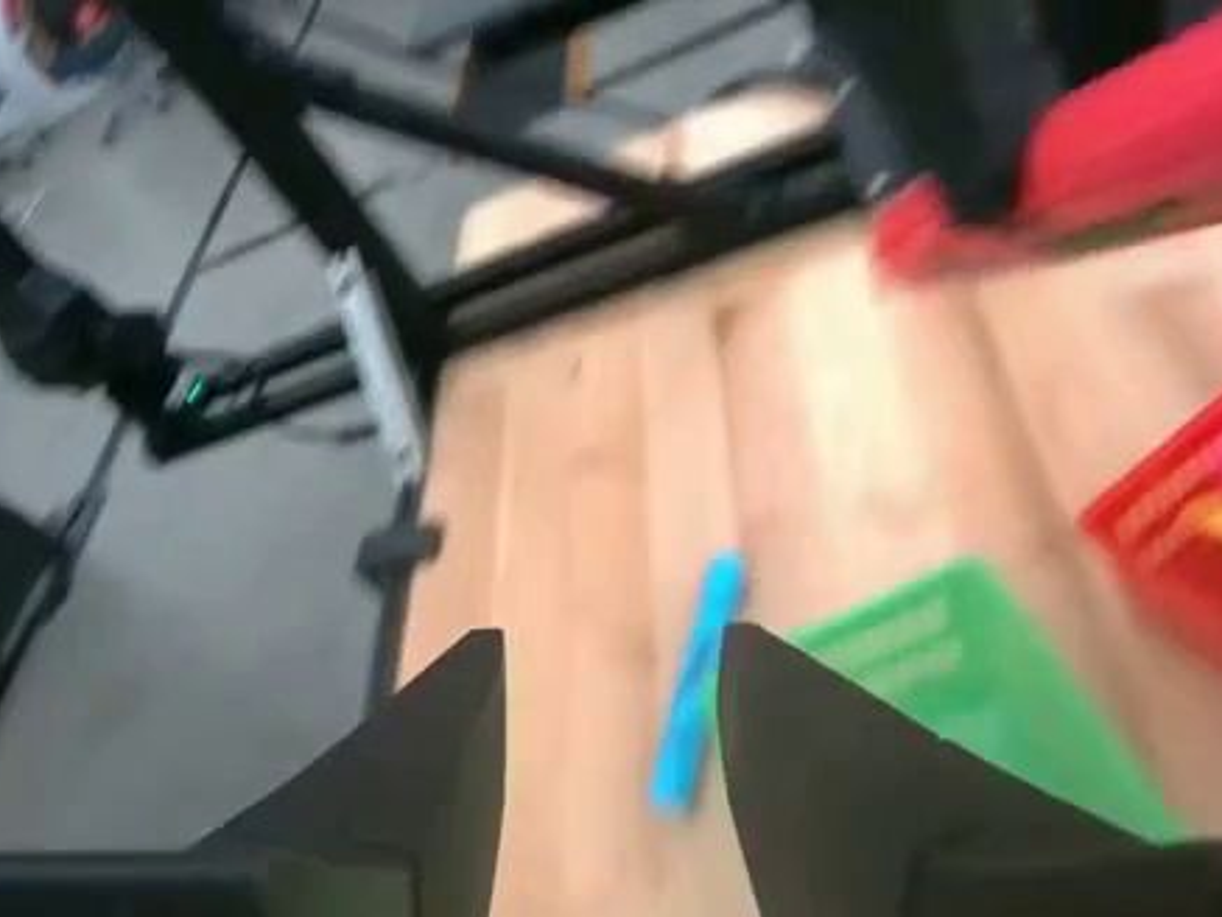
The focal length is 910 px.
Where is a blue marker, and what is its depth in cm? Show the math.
Location: (720, 591)
Edge pixels: (666, 813), (729, 552)
Size in the image = √((729 − 666)² + (813 − 552)²) = 268 px
Actual size ≈ 12.6 cm
Depth = focal length × actual size ÷ size in the image = 910 × 12.6 ÷ 268 = 42.8 cm
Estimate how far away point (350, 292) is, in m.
0.598
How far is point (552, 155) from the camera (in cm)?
53.9
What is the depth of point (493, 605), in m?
0.505
